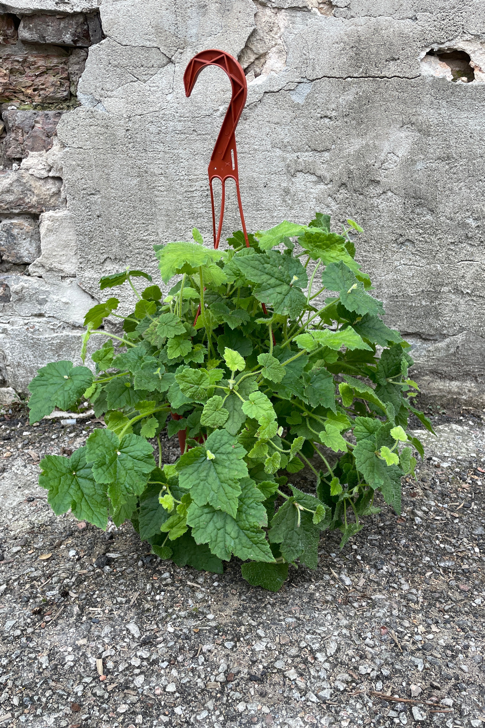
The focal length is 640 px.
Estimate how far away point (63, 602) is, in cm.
63.4
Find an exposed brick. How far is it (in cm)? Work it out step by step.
Location: (57, 29)
Opposite edges: (19, 28), (97, 30)
Size in the image = √((97 − 19)² + (30 − 28)²) = 78 px
Real size ≈ 11.1 cm
Depth = focal length × real size ÷ size in the image = 640 × 11.1 ÷ 78 = 91.1 cm
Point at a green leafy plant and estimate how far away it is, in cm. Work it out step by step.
Location: (239, 403)
Opposite edges: (53, 507), (382, 321)
Size in the image = √((382 − 53)² + (507 − 321)²) = 378 px
Real size ≈ 36.5 cm
Depth = focal length × real size ÷ size in the image = 640 × 36.5 ÷ 378 = 61.8 cm
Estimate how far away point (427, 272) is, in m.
0.96
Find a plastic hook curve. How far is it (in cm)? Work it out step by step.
Location: (227, 129)
Opposite edges: (215, 49), (218, 245)
Size in the image = √((218 − 215)² + (245 − 49)²) = 196 px
Real size ≈ 20.7 cm
Depth = focal length × real size ÷ size in the image = 640 × 20.7 ÷ 196 = 67.6 cm
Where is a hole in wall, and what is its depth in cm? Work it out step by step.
Location: (448, 65)
Opposite edges: (421, 60), (474, 71)
Size in the image = √((474 − 421)² + (71 − 60)²) = 54 px
Real size ≈ 7.6 cm
Depth = focal length × real size ÷ size in the image = 640 × 7.6 ÷ 54 = 90.1 cm
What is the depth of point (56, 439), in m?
0.96
